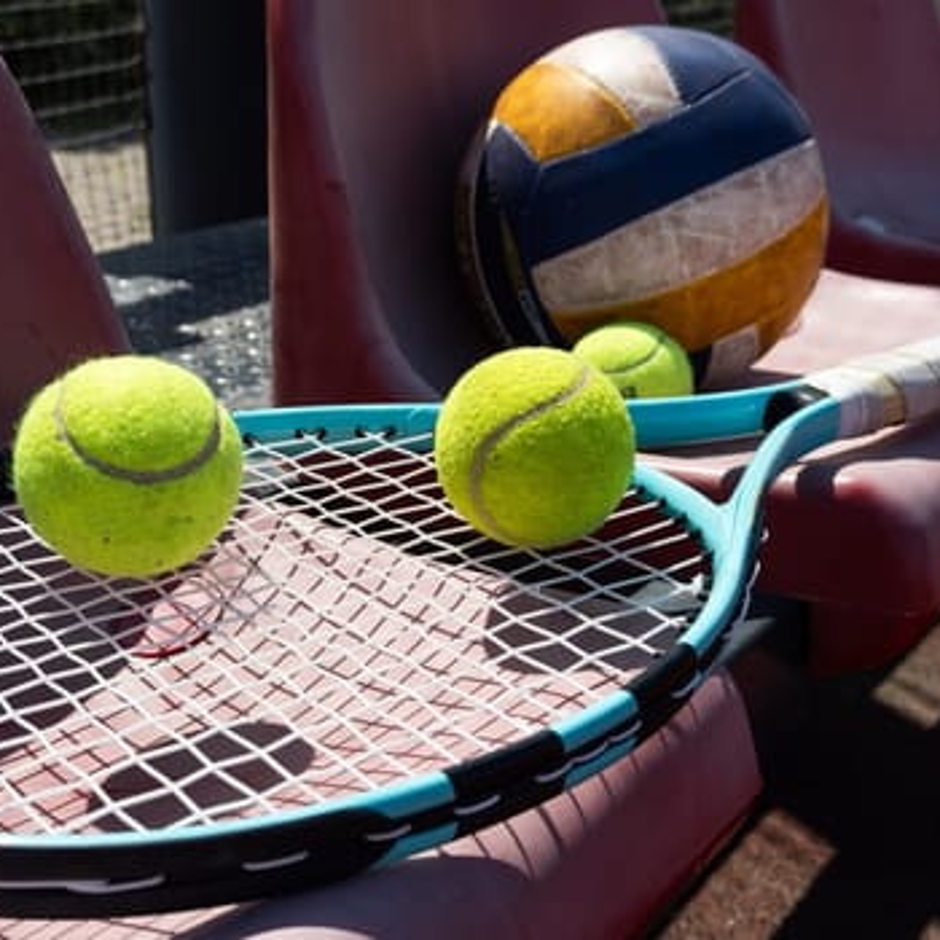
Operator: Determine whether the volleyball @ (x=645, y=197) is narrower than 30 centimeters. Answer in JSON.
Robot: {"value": true}
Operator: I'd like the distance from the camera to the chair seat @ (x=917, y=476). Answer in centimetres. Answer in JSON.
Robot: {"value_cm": 99.4}
